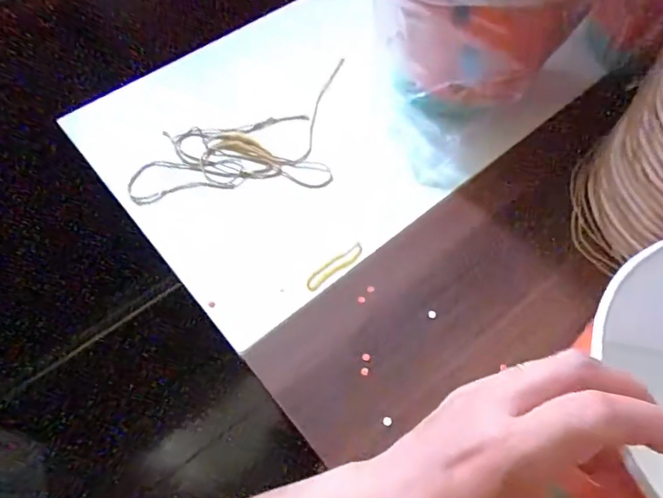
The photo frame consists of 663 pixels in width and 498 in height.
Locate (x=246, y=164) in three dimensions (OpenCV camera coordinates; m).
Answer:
(-0.074, -0.073, 0.450)

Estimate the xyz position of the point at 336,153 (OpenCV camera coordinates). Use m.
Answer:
(0.005, -0.085, 0.460)

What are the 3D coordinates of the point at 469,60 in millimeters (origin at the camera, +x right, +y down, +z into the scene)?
(104, -142, 383)

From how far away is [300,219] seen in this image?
422 mm

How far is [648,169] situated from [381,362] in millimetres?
232

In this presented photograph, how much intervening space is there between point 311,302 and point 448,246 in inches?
4.63

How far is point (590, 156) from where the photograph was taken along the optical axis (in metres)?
0.451

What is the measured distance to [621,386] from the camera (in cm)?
20.0

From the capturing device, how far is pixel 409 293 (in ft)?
1.276

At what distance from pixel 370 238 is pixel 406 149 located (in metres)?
0.097

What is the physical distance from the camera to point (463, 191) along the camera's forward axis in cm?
43.6

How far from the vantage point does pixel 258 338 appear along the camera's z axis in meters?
0.371

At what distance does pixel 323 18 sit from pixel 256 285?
0.337 metres

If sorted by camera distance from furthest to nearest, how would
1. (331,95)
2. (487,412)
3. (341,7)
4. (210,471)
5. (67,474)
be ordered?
(341,7)
(331,95)
(210,471)
(67,474)
(487,412)

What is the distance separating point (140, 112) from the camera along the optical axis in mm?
477

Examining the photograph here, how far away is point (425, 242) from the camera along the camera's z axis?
41.1cm

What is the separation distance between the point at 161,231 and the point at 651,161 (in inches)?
14.54

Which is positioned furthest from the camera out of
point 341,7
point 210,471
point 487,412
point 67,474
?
point 341,7

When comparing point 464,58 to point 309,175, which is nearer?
point 464,58

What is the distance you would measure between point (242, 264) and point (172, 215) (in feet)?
0.244

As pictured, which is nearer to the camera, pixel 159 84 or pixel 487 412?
pixel 487 412

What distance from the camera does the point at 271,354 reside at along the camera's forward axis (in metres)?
0.363

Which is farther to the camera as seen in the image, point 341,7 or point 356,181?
point 341,7
